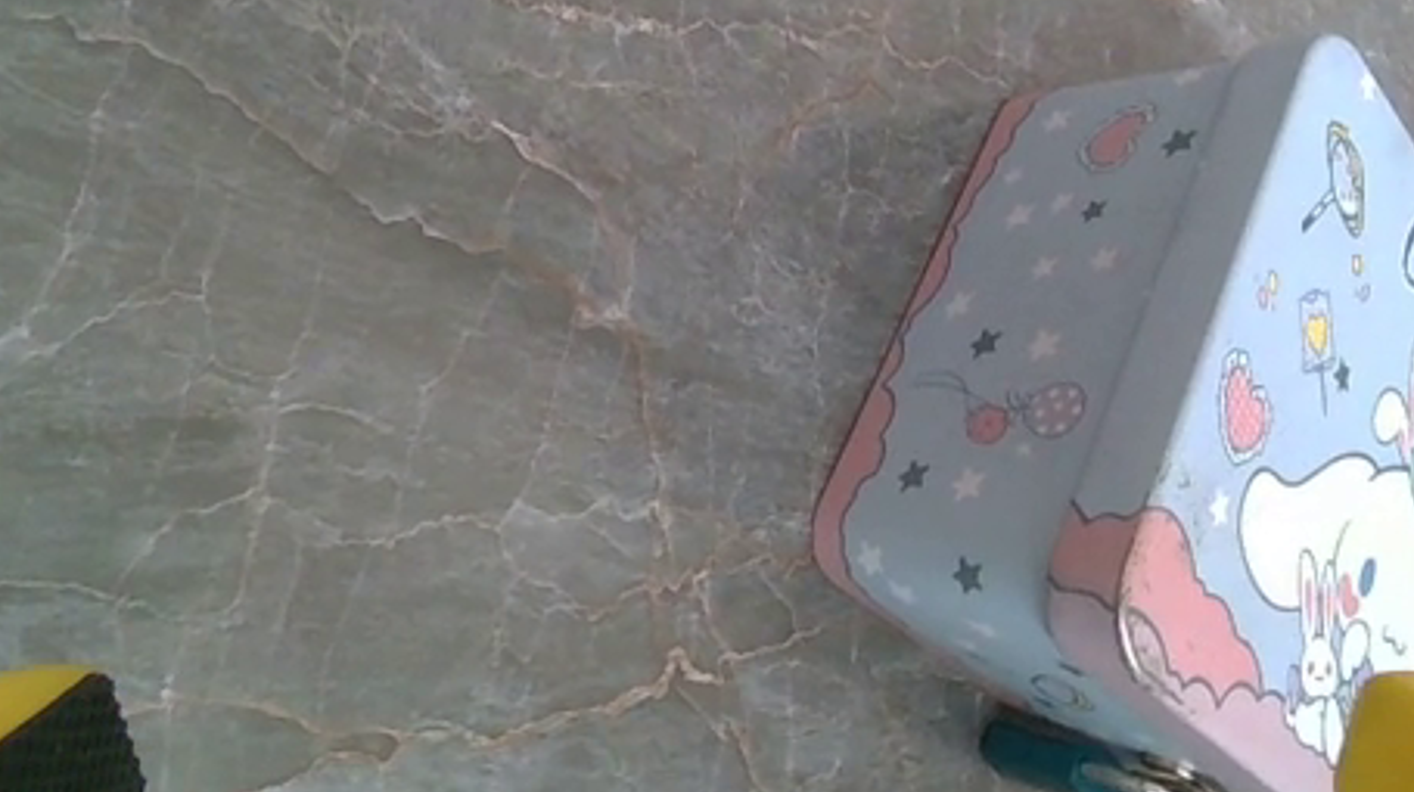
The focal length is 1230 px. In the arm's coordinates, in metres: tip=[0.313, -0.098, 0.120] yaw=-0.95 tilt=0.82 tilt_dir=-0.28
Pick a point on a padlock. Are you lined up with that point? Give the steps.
Padlock: pixel (1055, 759)
Going straight down, the gripper lands at: (252, 531)
Offset right in the picture ≈ 0.161 m
Offset up in the picture ≈ -0.066 m
Picture right, in the arm's axes = (cos(yaw), sin(yaw)) = (cos(-0.95), sin(-0.95)) = (0.582, -0.813)
Picture up, in the arm's axes = (-sin(yaw), cos(yaw)) = (0.813, 0.582)
Move = offset right * picture right + offset up * picture up = 0.161 * (0.582, -0.813) + (-0.066) * (0.813, 0.582) = (0.040, -0.169) m
Target = tip + move = (0.313, -0.098) + (0.040, -0.169) = (0.353, -0.267) m
Distance to move = sqrt(0.040^2 + (-0.169)^2) = 0.174 m
Lined up (within 0.02 m)? 0.174 >= 0.02, so no
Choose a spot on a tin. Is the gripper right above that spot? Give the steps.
Tin: pixel (1198, 430)
Going straight down, the gripper lands at: (252, 531)
Offset right in the picture ≈ 0.126 m
Offset up in the picture ≈ 0.011 m
Picture right, in the arm's axes = (cos(yaw), sin(yaw)) = (cos(-0.95), sin(-0.95)) = (0.582, -0.813)
Picture up, in the arm's axes = (-sin(yaw), cos(yaw)) = (0.813, 0.582)
Move = offset right * picture right + offset up * picture up = 0.126 * (0.582, -0.813) + 0.011 * (0.813, 0.582) = (0.082, -0.096) m
Target = tip + move = (0.313, -0.098) + (0.082, -0.096) = (0.395, -0.194) m
Distance to move = sqrt(0.082^2 + (-0.096)^2) = 0.126 m
Lined up (within 0.02 m)? 0.126 >= 0.02, so no
